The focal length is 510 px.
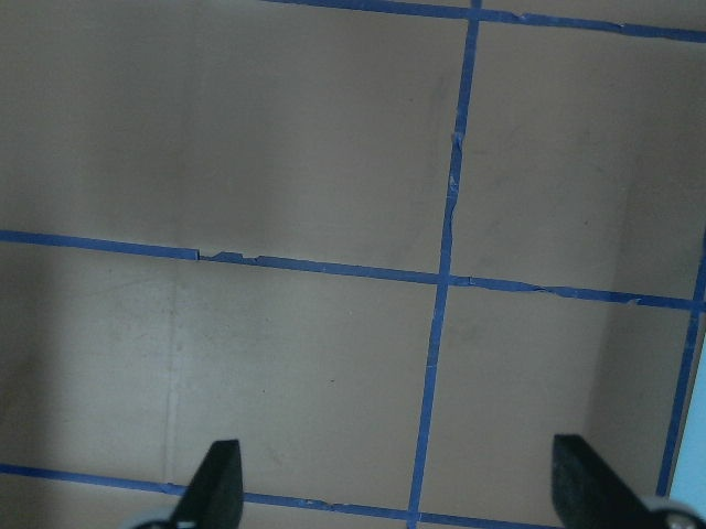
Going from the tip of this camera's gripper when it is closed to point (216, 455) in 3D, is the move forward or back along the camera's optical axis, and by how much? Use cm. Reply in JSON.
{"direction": "back", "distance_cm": 2.5}

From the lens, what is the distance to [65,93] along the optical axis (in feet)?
1.544

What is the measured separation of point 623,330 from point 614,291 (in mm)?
38

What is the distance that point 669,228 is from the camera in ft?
1.538

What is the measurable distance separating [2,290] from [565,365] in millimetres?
547

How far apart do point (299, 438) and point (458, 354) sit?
0.176 m

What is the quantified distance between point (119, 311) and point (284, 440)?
0.203 metres

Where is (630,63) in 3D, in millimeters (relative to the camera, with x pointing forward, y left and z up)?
(452, -243, 178)

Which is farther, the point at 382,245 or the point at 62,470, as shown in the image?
the point at 62,470

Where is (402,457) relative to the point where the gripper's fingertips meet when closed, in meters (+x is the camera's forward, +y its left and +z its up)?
(0.345, -0.034, -0.133)

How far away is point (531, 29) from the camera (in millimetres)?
451

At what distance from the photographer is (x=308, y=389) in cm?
50.0

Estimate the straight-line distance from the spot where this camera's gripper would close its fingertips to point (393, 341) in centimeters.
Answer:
33.2

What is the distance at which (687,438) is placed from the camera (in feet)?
1.571

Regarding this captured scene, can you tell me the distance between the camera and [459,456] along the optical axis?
503 mm

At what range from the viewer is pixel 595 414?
493 mm

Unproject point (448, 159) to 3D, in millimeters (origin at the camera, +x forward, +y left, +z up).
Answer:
(468, -85, 96)

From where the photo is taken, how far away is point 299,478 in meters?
0.512

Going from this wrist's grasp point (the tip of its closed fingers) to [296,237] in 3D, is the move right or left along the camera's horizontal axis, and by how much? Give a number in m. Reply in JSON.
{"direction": "left", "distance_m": 0.067}

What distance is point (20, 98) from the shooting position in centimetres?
47.2

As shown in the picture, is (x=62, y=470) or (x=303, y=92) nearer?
(x=303, y=92)

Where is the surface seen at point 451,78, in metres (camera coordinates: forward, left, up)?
(0.459, -0.086, 0.166)

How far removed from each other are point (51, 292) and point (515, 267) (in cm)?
44.4

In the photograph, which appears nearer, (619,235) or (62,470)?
(619,235)

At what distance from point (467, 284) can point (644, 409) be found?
0.211m
